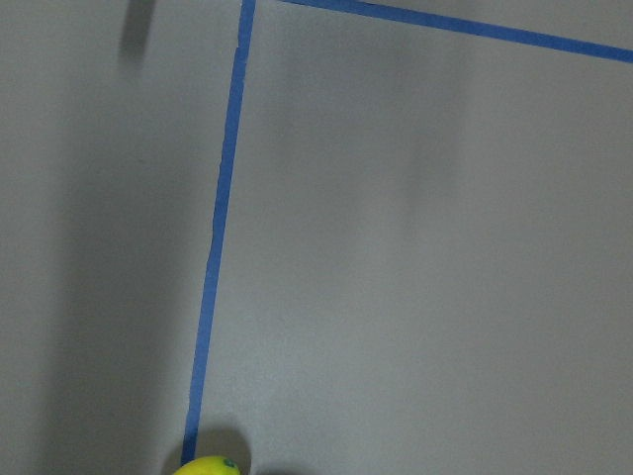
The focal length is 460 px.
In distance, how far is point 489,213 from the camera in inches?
14.13

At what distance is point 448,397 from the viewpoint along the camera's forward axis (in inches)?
14.31

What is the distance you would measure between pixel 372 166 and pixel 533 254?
147mm

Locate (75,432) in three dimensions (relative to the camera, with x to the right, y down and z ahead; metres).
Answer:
(-0.183, 0.149, 0.345)

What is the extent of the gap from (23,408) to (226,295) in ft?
0.570

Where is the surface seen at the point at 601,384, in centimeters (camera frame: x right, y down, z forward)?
(23.2, 12.1, 37.2)

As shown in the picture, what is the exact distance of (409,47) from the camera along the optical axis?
349 millimetres

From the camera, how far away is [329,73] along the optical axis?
0.346m

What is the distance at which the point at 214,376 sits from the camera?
1.150 feet

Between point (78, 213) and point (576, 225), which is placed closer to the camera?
point (78, 213)

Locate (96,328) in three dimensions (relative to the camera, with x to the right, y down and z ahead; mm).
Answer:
(-166, 69, 343)

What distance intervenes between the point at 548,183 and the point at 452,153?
8.1 centimetres

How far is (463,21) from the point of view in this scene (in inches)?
13.84

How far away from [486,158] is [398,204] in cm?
7.8

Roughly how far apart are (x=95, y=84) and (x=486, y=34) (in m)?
0.297

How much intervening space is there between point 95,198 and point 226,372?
6.43 inches

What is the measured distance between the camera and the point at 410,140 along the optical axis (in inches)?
13.88

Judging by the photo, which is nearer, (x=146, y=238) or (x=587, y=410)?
(x=146, y=238)

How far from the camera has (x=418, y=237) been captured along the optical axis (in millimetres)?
356

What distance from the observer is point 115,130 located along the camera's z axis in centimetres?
33.7
